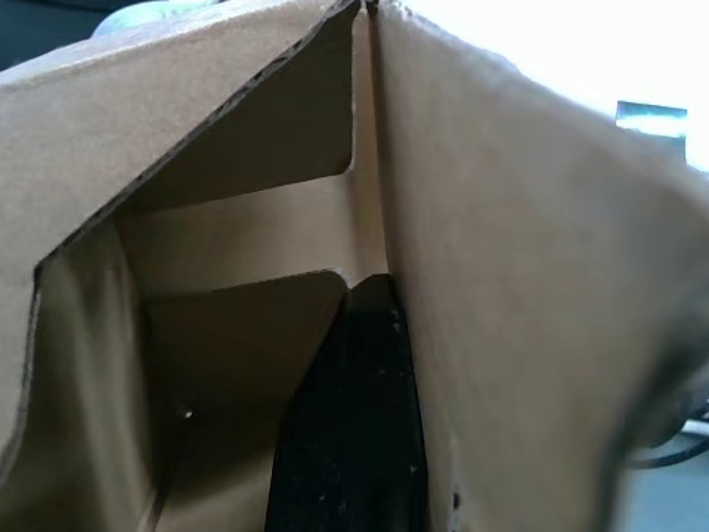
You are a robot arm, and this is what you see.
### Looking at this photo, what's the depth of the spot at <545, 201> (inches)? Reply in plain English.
The z-distance from the camera to the spot at <545, 201> is 2.6 inches.

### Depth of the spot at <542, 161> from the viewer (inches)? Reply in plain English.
In this image, the depth of the spot at <542, 161> is roughly 2.6 inches.

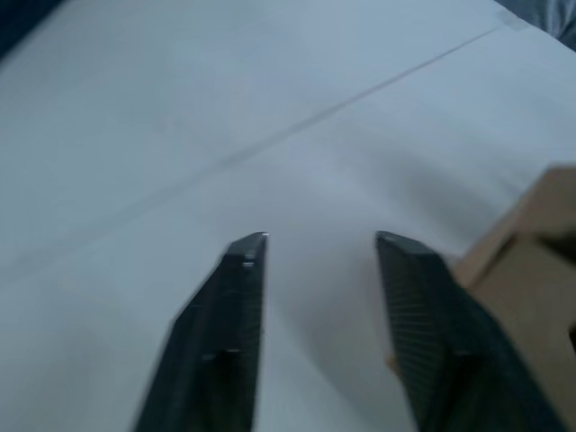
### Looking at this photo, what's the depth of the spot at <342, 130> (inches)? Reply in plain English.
The z-distance from the camera to the spot at <342, 130> is 10.5 inches.

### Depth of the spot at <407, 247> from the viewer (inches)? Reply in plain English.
In this image, the depth of the spot at <407, 247> is roughly 3.2 inches.

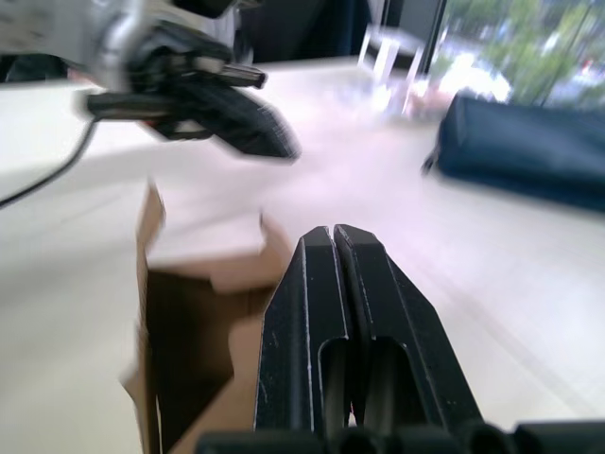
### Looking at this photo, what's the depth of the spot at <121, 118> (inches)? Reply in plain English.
The z-distance from the camera to the spot at <121, 118> is 8.1 inches.

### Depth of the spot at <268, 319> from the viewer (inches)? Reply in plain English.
In this image, the depth of the spot at <268, 319> is roughly 2.5 inches.

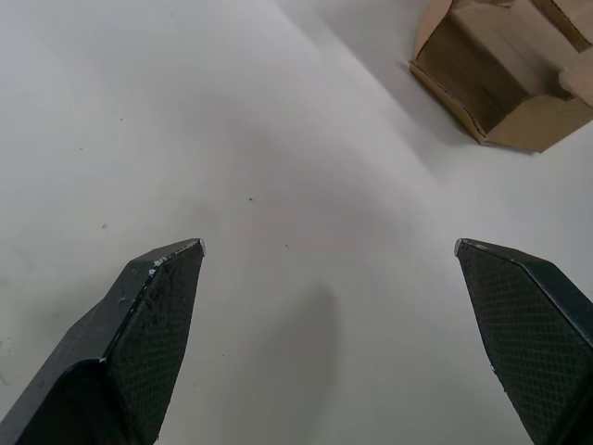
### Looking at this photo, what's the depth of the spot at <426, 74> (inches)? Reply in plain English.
The z-distance from the camera to the spot at <426, 74> is 7.2 inches.

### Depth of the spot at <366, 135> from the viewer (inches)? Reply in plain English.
In this image, the depth of the spot at <366, 135> is roughly 6.2 inches.

